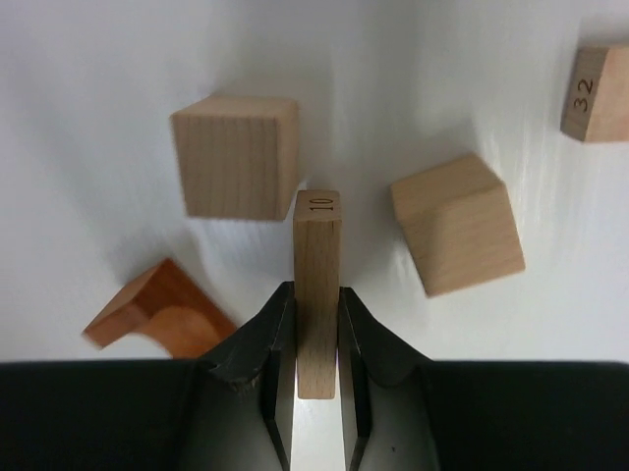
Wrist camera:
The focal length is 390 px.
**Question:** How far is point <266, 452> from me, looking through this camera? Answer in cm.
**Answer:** Depth: 6.5 cm.

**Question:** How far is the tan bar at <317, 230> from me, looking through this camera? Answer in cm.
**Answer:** Depth: 11.2 cm.

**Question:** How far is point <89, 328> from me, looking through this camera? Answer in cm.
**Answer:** Depth: 14.0 cm.

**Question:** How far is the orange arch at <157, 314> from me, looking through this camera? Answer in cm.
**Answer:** Depth: 14.0 cm.

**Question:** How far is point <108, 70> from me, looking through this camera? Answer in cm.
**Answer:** Depth: 12.3 cm.

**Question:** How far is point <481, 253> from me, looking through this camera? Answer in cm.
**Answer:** Depth: 11.1 cm.

